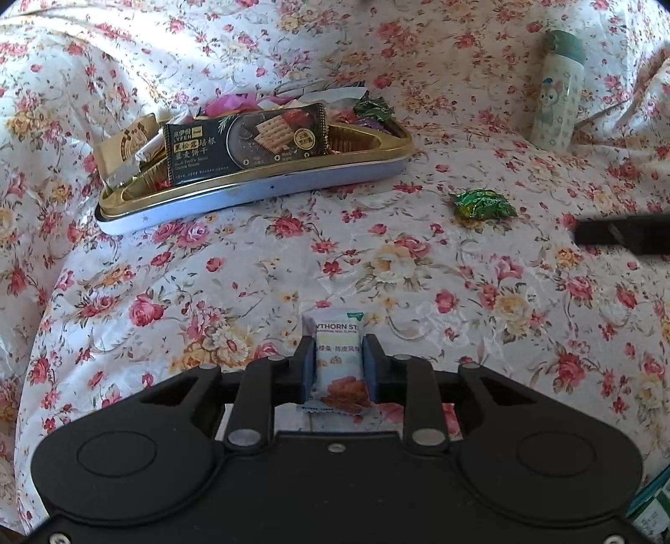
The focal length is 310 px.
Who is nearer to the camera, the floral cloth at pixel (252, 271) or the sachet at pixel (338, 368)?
Comparing the floral cloth at pixel (252, 271) and the sachet at pixel (338, 368), the smaller distance from the camera belongs to the sachet.
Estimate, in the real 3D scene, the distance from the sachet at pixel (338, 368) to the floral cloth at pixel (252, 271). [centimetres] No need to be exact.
Between the sachet at pixel (338, 368) and the floral cloth at pixel (252, 271), the distance is 10 cm.
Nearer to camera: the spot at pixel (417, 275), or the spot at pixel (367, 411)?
Checking the spot at pixel (417, 275) against the spot at pixel (367, 411), the one with less depth is the spot at pixel (367, 411).
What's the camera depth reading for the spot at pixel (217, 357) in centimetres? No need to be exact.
The z-distance from the camera to the spot at pixel (217, 357) is 16 cm.
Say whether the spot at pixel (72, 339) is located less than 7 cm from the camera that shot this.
no
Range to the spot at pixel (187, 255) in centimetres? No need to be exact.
The spot at pixel (187, 255) has a depth from the camera of 21 cm.
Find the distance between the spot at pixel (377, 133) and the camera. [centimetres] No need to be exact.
The spot at pixel (377, 133) appears at a camera distance of 25 cm.
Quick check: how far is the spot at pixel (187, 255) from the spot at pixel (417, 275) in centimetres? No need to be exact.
distance from the spot at pixel (187, 255) to the spot at pixel (417, 275) is roughly 17 cm
